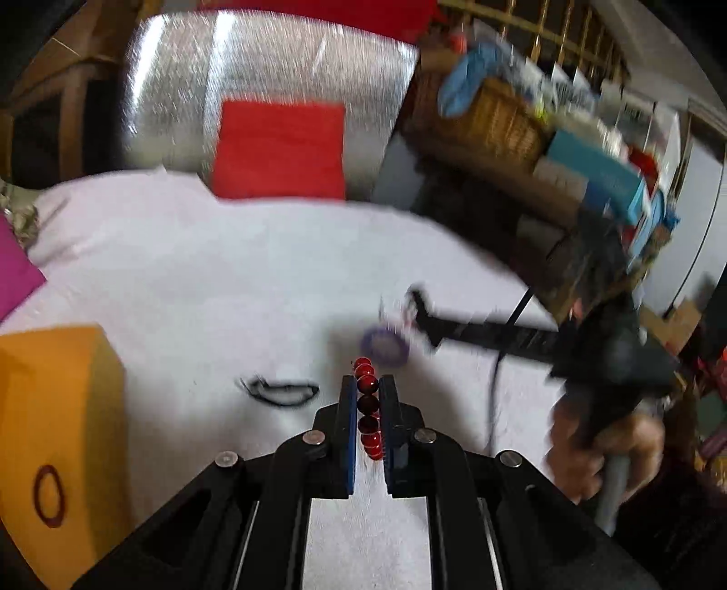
Would you say the point at [381, 309] sits under 70 cm away from the camera? -> yep
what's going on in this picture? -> a gripper is holding a string of red beads over a white cloth-covered surface with a few small loops on it, while a hand on the right holds another dark device and a cluttered shelf sits behind.
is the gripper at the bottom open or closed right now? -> it's nearly closed, with its jaws around a string of red beads.
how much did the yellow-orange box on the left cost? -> i can't tell its price from a photo.
Camera-to-point at [507, 381] range? Give it in cm. Digits only. -> 33.0
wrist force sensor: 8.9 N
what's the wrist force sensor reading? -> it's reading 8.9 N.
Which is farther out, the spot located at [280, 150] or the white cloth located at [191, 291]? -> spot located at [280, 150]
